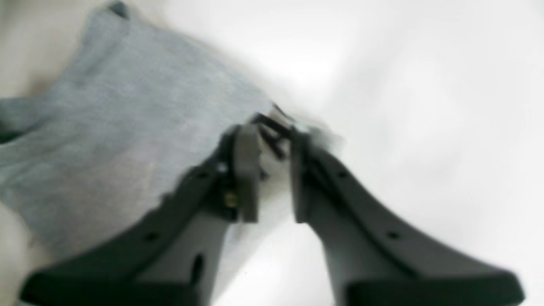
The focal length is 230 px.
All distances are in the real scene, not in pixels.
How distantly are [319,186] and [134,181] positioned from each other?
162 millimetres

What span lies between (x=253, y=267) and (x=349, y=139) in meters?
0.125

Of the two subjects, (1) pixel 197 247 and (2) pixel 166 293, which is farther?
(1) pixel 197 247

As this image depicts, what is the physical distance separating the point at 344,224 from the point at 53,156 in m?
0.224

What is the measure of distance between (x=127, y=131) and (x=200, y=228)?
156 millimetres

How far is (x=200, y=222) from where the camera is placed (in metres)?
0.071

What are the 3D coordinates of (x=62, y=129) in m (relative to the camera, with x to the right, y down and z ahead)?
(-0.168, -0.019, 0.184)

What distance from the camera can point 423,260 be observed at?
0.159 ft

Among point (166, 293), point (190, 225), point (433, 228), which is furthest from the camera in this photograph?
point (433, 228)

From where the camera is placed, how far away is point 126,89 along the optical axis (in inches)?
7.39

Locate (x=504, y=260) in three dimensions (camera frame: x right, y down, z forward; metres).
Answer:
(0.166, 0.077, 0.164)

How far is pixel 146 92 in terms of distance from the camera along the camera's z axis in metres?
0.188

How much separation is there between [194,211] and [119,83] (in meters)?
0.173

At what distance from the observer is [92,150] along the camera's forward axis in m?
0.184

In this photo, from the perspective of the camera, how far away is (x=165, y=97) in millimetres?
187

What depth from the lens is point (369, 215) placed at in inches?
2.49

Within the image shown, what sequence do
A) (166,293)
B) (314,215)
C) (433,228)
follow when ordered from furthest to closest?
(433,228) → (314,215) → (166,293)

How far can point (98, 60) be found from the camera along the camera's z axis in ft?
0.619

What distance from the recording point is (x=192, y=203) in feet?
0.232

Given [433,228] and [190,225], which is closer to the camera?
[190,225]

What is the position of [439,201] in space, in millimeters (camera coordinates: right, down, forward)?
(127, 37, 176)

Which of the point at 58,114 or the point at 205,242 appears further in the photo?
the point at 58,114

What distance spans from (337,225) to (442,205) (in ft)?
0.494
